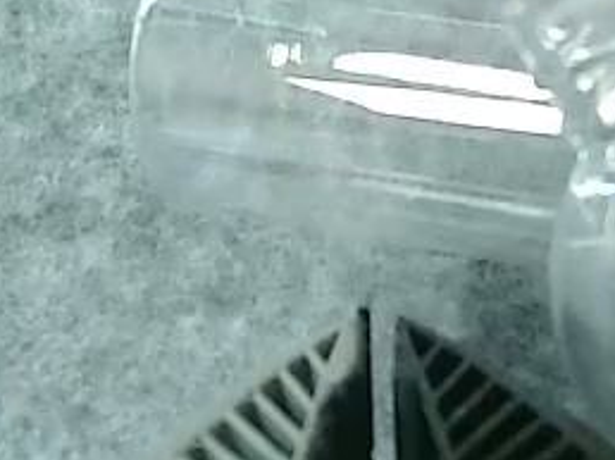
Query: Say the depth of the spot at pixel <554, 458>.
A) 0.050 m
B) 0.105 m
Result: B) 0.105 m
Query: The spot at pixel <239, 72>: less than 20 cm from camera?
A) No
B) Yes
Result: B) Yes
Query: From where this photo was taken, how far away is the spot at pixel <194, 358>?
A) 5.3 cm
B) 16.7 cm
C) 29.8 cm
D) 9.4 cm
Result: B) 16.7 cm
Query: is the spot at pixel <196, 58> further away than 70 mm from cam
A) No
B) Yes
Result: B) Yes
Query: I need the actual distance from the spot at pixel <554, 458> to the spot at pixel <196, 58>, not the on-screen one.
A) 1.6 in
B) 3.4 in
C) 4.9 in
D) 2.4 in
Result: B) 3.4 in
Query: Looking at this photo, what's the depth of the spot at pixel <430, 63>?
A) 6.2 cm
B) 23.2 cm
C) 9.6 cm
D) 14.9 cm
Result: D) 14.9 cm
